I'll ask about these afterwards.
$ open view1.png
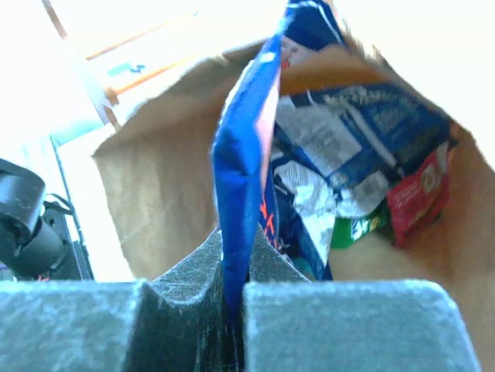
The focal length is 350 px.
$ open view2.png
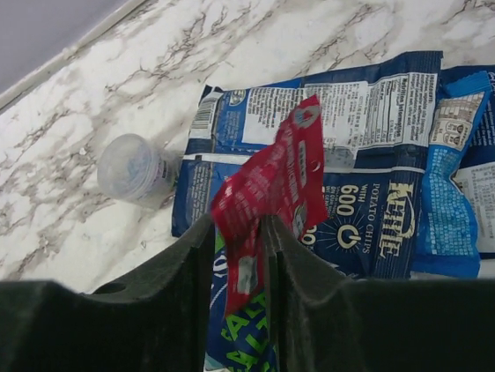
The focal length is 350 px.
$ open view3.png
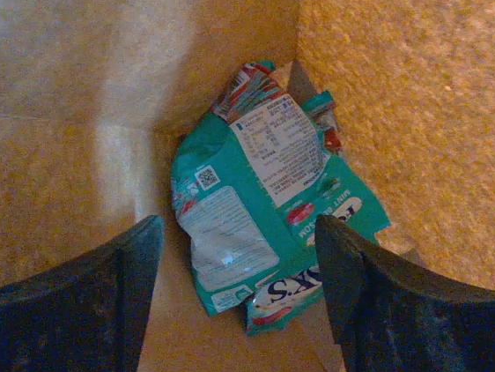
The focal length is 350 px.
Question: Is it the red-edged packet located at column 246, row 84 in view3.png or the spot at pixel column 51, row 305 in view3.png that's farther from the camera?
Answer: The red-edged packet located at column 246, row 84 in view3.png

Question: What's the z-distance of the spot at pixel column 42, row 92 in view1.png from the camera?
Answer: 23 inches

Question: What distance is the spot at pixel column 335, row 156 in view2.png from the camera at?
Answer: 10 inches

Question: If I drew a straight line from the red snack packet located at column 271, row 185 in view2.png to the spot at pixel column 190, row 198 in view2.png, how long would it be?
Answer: 6 inches

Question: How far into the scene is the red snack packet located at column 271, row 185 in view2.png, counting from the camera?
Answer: 6 inches

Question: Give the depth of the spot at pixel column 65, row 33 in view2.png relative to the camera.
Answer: 18 inches

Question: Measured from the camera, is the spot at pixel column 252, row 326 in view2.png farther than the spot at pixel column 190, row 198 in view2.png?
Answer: No

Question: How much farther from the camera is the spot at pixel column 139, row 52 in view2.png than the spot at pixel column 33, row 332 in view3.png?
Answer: 14 inches

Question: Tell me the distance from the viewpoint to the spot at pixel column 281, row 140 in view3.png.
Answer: 9 inches

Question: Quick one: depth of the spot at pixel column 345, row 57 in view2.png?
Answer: 12 inches

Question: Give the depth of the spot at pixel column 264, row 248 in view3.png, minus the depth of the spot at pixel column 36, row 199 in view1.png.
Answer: -6 inches

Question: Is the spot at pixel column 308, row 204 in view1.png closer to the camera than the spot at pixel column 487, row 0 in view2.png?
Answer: No

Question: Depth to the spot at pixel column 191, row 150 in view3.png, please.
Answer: 10 inches

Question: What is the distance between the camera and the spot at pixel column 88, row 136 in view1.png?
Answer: 25 inches

